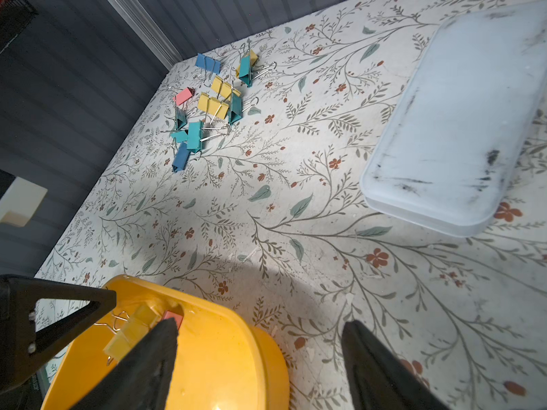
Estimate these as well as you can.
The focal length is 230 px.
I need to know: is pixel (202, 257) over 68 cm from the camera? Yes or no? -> No
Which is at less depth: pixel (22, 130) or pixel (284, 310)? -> pixel (284, 310)
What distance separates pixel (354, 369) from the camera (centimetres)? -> 8.8
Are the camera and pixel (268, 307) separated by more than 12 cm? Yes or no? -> Yes
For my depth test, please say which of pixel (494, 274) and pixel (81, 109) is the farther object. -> pixel (81, 109)
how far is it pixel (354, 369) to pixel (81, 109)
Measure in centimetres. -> 78.0
